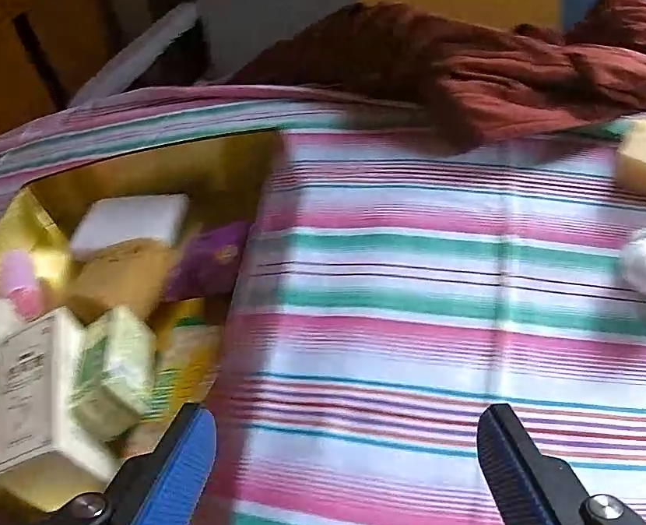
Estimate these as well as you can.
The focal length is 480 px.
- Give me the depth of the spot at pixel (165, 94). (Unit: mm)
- around 547 millimetres
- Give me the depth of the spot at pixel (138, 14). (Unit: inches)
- around 51.7 inches
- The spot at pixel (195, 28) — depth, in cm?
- around 99.5 centimetres
